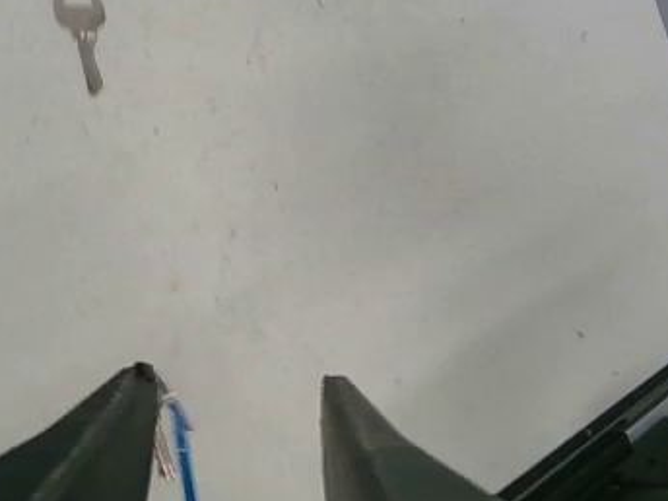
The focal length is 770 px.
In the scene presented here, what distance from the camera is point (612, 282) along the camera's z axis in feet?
1.838

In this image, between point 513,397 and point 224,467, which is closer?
point 224,467

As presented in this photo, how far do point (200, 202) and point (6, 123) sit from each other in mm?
100

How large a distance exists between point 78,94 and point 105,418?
0.281 metres

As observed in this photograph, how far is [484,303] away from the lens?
0.487 metres

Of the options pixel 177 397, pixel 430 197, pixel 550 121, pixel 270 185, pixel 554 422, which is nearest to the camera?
pixel 177 397

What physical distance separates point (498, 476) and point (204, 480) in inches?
7.80

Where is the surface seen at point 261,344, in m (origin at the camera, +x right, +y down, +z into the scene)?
(-0.038, 0.049, 0.393)

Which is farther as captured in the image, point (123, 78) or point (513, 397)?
point (513, 397)

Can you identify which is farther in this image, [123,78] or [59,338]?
[123,78]

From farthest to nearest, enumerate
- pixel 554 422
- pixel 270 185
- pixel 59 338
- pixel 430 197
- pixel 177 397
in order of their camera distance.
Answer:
pixel 554 422 → pixel 430 197 → pixel 270 185 → pixel 177 397 → pixel 59 338

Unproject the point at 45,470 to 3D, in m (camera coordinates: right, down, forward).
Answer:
(-0.036, 0.027, 0.090)

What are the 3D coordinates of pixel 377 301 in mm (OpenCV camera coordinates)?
(24, 30, 439)

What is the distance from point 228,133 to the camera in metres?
0.401

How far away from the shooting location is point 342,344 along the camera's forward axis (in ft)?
1.382

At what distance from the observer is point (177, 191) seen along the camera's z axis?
1.245 feet

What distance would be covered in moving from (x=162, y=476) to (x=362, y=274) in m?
0.159

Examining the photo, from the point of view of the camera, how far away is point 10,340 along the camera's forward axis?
0.322 m

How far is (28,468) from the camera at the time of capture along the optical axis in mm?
91

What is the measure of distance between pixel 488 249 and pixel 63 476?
42.9 cm

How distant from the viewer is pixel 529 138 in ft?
1.750

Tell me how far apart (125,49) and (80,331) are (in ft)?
0.464

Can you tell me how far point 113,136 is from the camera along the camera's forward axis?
365 mm
